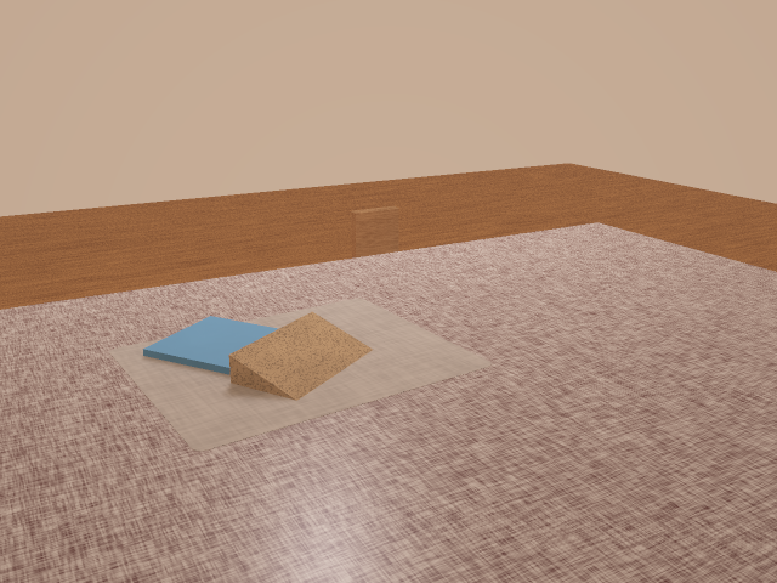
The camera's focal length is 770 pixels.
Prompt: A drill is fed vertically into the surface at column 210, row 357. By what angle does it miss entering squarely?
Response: Approximately 2°.

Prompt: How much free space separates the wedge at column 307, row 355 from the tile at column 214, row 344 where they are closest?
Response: Approximately 1 cm.

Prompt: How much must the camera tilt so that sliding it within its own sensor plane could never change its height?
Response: Approximately 72°.

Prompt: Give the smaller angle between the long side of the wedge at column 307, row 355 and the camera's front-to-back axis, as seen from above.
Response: Approximately 29°.

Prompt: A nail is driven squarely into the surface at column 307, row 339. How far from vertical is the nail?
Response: Approximately 21°.

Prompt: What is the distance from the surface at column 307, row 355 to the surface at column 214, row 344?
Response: Approximately 11 cm.

